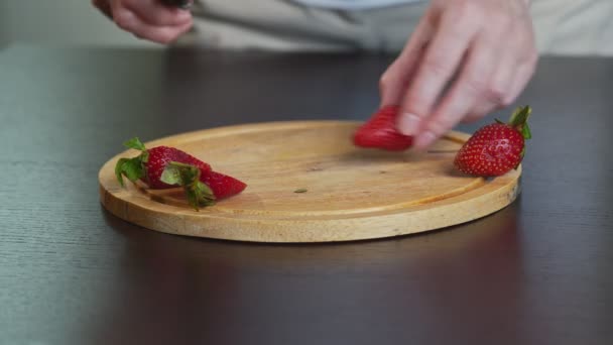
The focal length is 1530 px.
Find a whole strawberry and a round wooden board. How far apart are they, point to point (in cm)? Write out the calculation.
Whole strawberry: at (496, 146), depth ≈ 90.6 cm
Round wooden board: at (326, 182), depth ≈ 90.7 cm
Difference across the image ≈ 10.3 cm
Depth difference = 90.7 - 90.6 = 0.1 cm
Total distance = sqrt(difference across the image^2 + depth difference^2) = sqrt(10.3^2 + 0.1^2) = 10.3 cm
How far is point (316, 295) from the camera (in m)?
0.739
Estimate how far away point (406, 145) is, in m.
0.959
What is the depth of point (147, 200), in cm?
87.2
